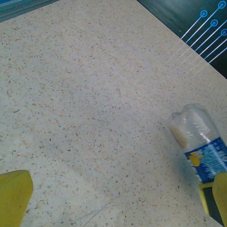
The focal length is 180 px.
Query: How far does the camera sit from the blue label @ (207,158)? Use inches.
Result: 9.7 in
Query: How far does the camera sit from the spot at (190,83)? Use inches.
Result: 17.6 in
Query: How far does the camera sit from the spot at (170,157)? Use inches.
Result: 12.5 in
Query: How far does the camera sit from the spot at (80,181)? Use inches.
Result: 9.4 in
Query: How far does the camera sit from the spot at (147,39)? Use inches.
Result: 18.0 in
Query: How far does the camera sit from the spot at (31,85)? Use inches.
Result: 10.7 in
